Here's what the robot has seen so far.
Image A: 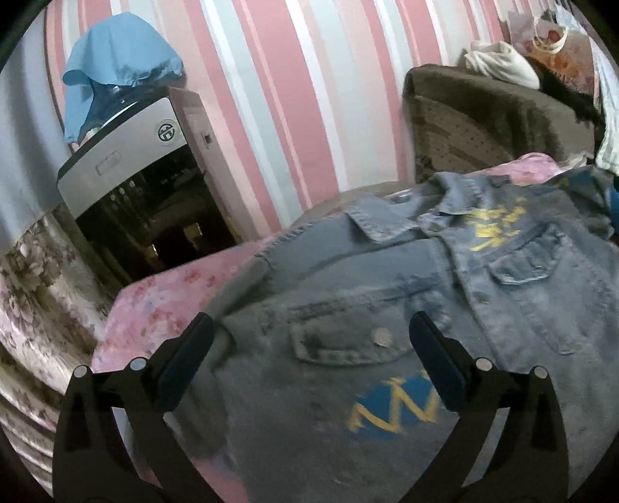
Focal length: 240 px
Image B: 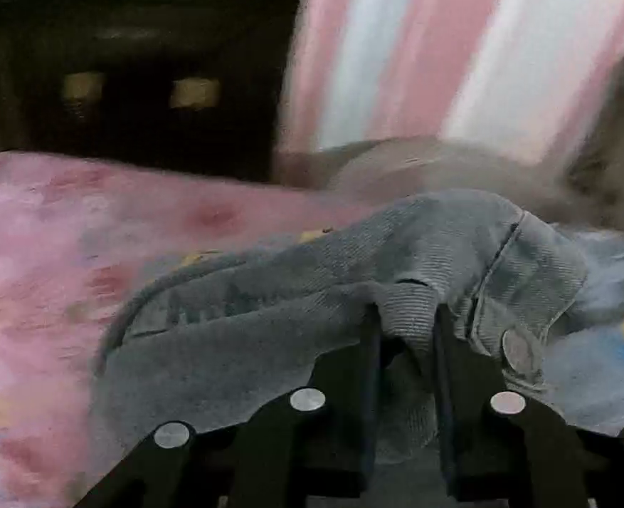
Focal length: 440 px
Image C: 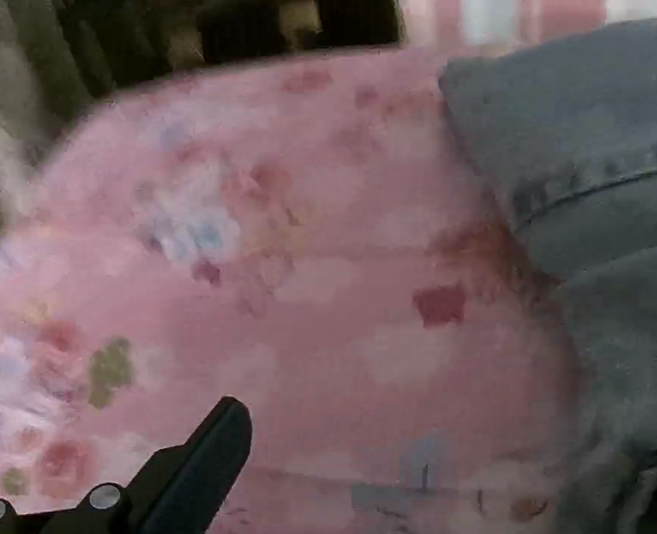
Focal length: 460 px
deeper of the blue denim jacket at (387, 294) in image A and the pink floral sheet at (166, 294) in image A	The pink floral sheet.
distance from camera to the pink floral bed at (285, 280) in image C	175 millimeters.
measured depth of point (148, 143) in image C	277 millimeters.
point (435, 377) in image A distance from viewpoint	74 millimeters.
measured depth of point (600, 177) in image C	117 millimeters.
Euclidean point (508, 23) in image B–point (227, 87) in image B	506 millimeters.
